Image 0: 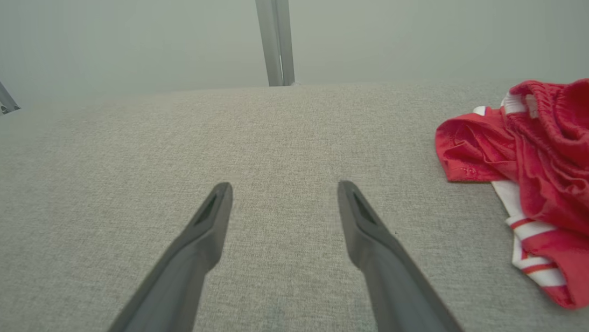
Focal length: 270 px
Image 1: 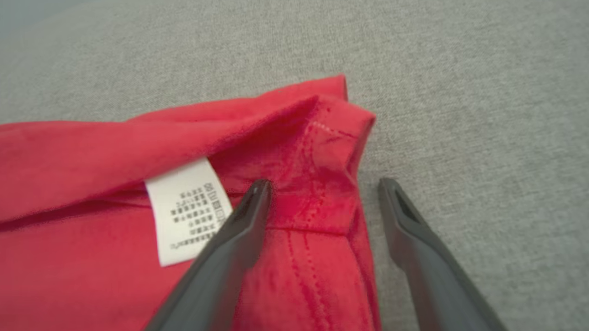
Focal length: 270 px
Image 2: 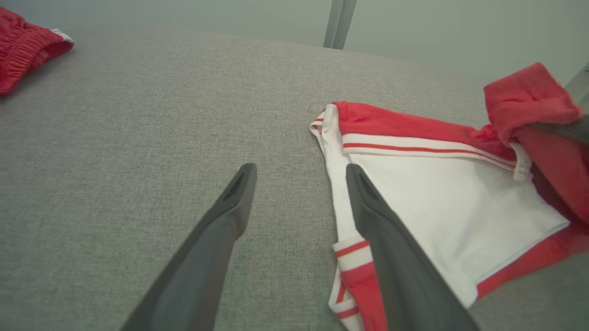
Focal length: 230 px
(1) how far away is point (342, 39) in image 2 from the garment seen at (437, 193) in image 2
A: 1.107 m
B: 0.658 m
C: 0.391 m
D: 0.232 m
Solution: B
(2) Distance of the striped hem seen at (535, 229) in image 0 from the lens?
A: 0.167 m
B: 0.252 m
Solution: A
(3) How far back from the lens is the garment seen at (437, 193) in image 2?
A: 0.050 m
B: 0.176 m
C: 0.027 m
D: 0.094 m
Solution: B
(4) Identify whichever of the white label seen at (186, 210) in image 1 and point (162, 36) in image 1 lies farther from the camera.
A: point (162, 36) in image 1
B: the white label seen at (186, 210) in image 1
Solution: A
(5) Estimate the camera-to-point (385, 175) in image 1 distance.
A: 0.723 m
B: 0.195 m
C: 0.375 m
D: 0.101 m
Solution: D
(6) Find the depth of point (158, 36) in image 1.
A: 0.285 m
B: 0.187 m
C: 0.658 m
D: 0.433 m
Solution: B
